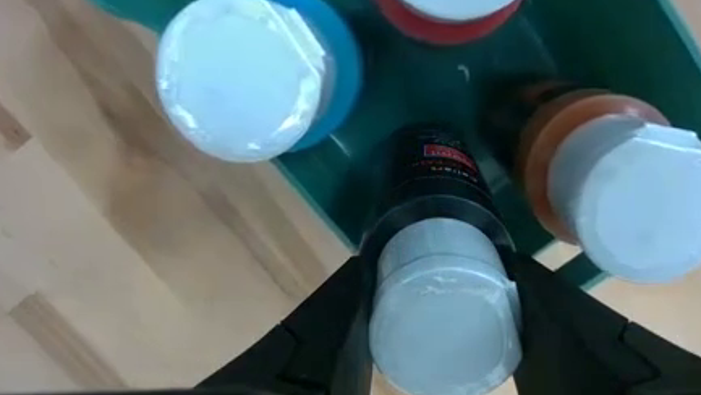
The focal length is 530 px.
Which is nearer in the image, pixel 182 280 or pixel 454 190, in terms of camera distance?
pixel 454 190

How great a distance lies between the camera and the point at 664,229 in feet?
0.274

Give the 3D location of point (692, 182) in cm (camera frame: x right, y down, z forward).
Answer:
(5.6, -0.3, 8.1)

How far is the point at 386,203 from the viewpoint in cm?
11.3

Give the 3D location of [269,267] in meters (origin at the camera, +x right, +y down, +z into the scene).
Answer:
(-0.031, 0.027, 0.207)

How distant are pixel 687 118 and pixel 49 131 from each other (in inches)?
8.22

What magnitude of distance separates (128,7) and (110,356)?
0.497 ft

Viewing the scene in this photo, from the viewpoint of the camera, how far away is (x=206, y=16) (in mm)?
84

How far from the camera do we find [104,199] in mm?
207

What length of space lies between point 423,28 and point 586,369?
0.068 metres

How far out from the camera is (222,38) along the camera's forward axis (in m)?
0.084

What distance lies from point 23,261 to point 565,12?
219 millimetres

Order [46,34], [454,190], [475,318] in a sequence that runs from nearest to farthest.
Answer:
[475,318]
[454,190]
[46,34]

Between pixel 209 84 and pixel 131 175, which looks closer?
pixel 209 84

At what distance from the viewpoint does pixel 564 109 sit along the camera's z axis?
10.8 cm

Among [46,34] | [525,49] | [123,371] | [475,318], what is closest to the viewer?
[475,318]

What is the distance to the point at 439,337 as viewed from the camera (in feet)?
0.285

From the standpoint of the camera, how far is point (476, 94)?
0.584ft

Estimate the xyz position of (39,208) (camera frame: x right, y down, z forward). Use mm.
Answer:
(-118, 4, 211)

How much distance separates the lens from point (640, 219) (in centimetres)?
8.4

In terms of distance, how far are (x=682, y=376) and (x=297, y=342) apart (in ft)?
0.154

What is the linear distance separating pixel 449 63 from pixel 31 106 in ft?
0.494

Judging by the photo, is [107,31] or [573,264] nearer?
[573,264]
